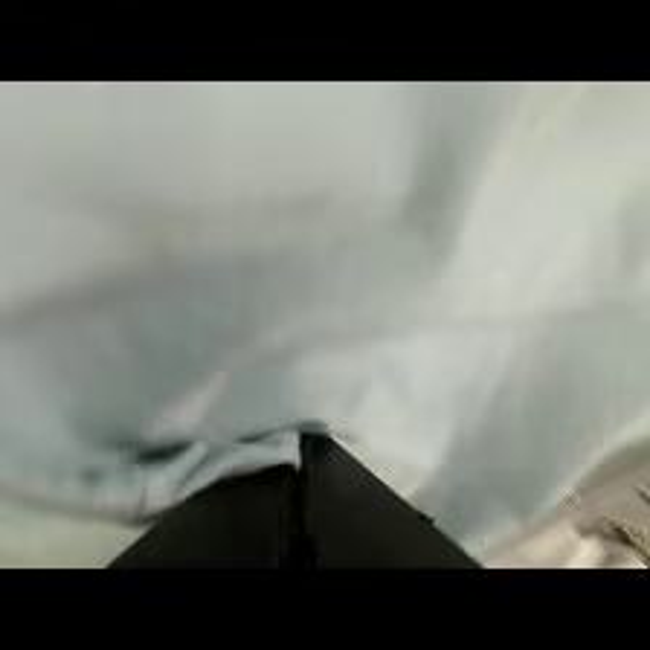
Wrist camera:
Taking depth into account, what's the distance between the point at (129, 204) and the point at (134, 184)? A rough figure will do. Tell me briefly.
4 mm or so.
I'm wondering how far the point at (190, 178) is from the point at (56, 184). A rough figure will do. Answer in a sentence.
I'd say 21 mm.
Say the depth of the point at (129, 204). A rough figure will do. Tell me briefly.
Close to 111 mm.
